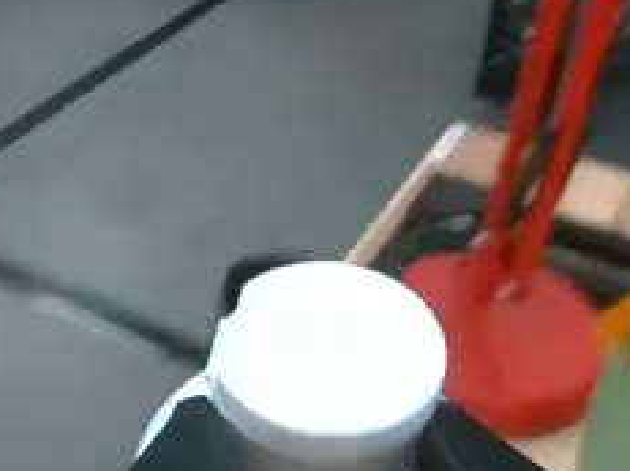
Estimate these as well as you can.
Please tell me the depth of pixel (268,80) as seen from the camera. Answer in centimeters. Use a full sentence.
The distance from the camera to pixel (268,80) is 265.9 cm.

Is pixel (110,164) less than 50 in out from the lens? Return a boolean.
false

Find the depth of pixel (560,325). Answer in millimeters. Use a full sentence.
From the lens, pixel (560,325) is about 571 mm away.

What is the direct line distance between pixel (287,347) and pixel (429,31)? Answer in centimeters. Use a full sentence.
Pixel (287,347) and pixel (429,31) sit about 304.1 cm from each other.

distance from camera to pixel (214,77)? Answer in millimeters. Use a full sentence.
Relative to the camera, pixel (214,77) sits at a depth of 2651 mm.

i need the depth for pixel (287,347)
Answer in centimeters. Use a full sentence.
The depth of pixel (287,347) is 10.0 cm.

